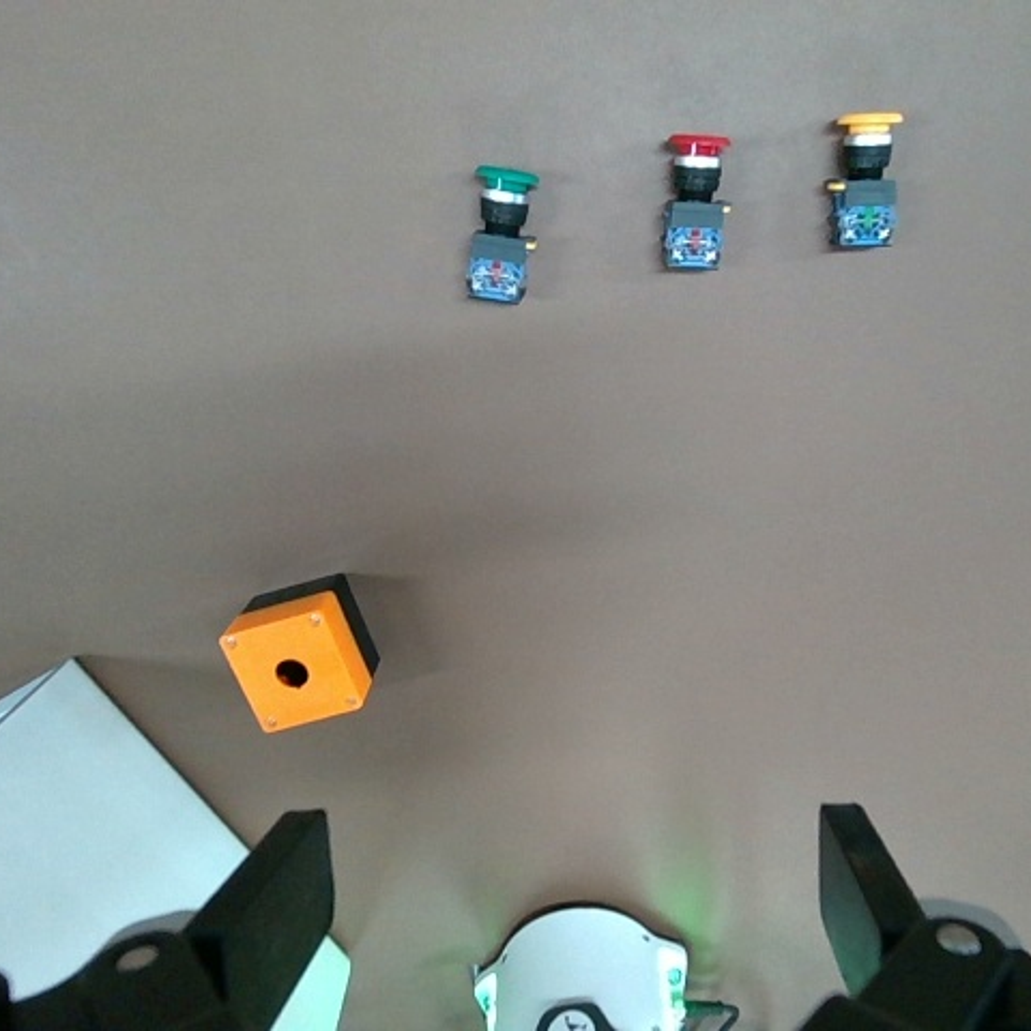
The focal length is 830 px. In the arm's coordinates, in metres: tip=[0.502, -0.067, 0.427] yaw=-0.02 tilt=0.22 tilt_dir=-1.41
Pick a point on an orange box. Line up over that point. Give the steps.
Orange box: pixel (303, 656)
Spot straight below the gripper: (581, 403)
Gap right in the image ≈ -0.188 m
Gap up in the image ≈ -0.152 m
Image right, in the arm's axes = (cos(yaw), sin(yaw)) = (cos(-0.02), sin(-0.02)) = (1.000, -0.020)
Image up, in the arm's axes = (-sin(yaw), cos(yaw)) = (0.020, 1.000)
Move = gap right × image right + gap up × image up = -0.188 × (1.000, -0.020) + (-0.152) × (0.020, 1.000) = (-0.191, -0.148) m
Goal = tip + move = (0.502, -0.067) + (-0.191, -0.148) = (0.311, -0.215) m
Distance to move = √((-0.191)² + (-0.148)²) = 0.242 m
Lined up before moving (within 0.02 m)? 0.242 ≥ 0.02, so no
